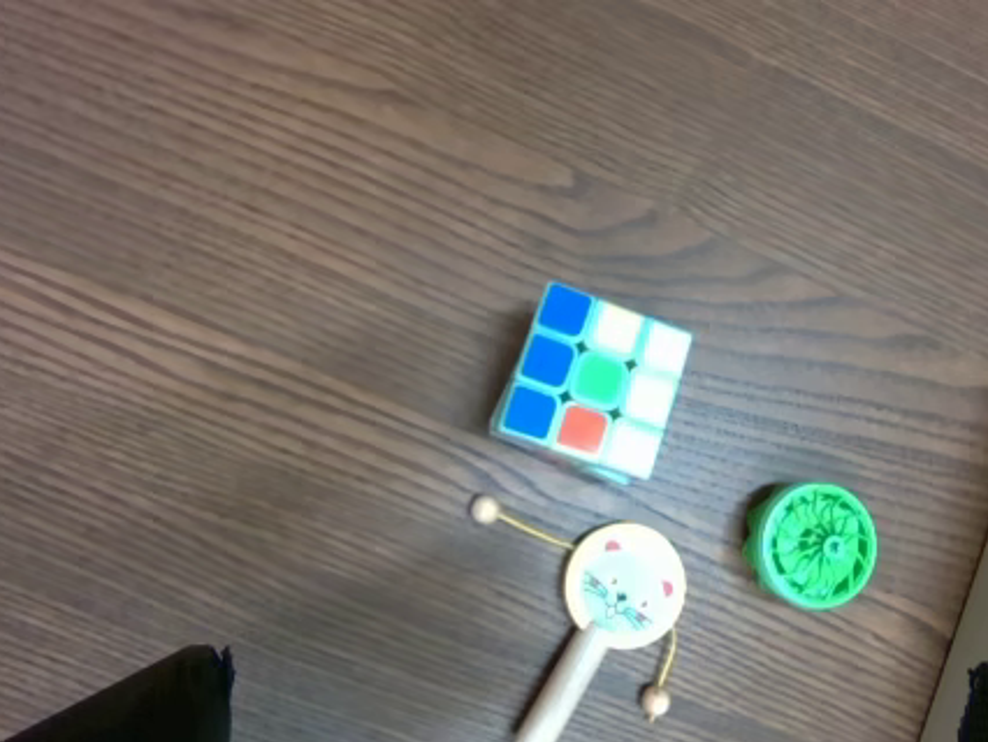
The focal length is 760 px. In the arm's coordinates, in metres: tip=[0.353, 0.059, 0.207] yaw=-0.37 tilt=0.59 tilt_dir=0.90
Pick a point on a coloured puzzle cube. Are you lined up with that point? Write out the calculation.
Coloured puzzle cube: at (594, 381)
Spot straight below the gripper: (494, 558)
Offset right in the image ≈ 0.029 m
Offset up in the image ≈ 0.065 m
Image right, in the arm's axes = (cos(yaw), sin(yaw)) = (cos(-0.37), sin(-0.37)) = (0.932, -0.362)
Image up, in the arm's axes = (-sin(yaw), cos(yaw)) = (0.362, 0.932)
Move = offset right × image right + offset up × image up = 0.029 × (0.932, -0.362) + 0.065 × (0.362, 0.932) = (0.051, 0.050) m
Target = tip + move = (0.353, 0.059) + (0.051, 0.050) = (0.404, 0.109) m
Length of the move = √(0.051² + 0.050²) = 0.071 m
Lined up (within 0.02 m)? 0.071 ≥ 0.02, so no
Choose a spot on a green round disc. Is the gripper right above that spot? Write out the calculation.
Green round disc: at (812, 532)
Spot straight below the gripper: (494, 558)
Offset right in the image ≈ 0.128 m
Offset up in the image ≈ 0.011 m
Image right, in the arm's axes = (cos(yaw), sin(yaw)) = (cos(-0.37), sin(-0.37)) = (0.932, -0.362)
Image up, in the arm's axes = (-sin(yaw), cos(yaw)) = (0.362, 0.932)
Move = offset right × image right + offset up × image up = 0.128 × (0.932, -0.362) + 0.011 × (0.362, 0.932) = (0.123, -0.036) m
Target = tip + move = (0.353, 0.059) + (0.123, -0.036) = (0.476, 0.023) m
Length of the move = √(0.123² + (-0.036)²) = 0.128 m
Lined up (within 0.02 m)? 0.128 ≥ 0.02, so no
